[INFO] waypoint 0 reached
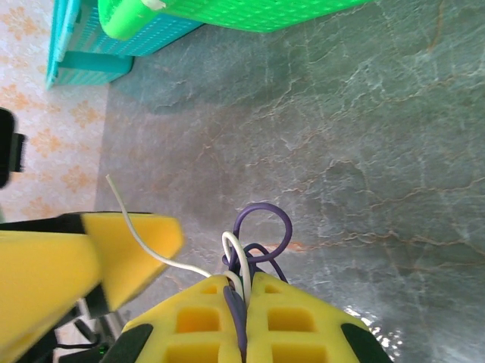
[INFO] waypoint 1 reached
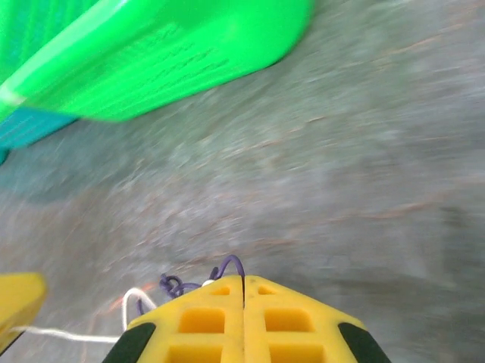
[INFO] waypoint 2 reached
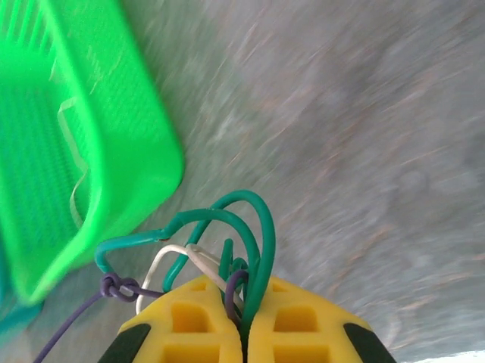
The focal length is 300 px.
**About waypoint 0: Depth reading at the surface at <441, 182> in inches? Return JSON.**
{"estimate_in": 4.3}

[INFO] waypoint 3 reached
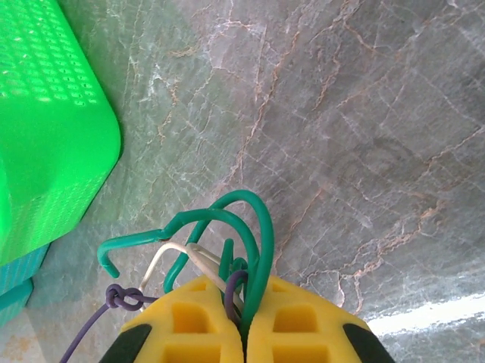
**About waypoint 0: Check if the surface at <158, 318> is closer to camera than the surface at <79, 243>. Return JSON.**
{"estimate": true}

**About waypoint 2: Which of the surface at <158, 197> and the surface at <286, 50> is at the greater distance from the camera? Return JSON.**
{"estimate": "surface at <158, 197>"}

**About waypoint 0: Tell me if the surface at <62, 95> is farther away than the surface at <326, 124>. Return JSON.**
{"estimate": true}

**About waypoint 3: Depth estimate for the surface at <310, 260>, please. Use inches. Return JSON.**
{"estimate_in": 6.0}

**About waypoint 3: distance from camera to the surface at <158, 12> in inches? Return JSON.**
{"estimate_in": 7.3}

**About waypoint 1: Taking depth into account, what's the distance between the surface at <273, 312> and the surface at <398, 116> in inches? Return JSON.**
{"estimate_in": 3.9}

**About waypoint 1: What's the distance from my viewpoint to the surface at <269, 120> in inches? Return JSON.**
{"estimate_in": 6.6}

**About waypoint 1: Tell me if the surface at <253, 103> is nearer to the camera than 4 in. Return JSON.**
{"estimate": false}

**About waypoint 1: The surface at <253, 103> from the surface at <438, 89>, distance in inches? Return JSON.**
{"estimate_in": 3.7}

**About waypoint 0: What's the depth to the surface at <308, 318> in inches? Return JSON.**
{"estimate_in": 2.7}

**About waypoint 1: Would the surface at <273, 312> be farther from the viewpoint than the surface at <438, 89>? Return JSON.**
{"estimate": false}

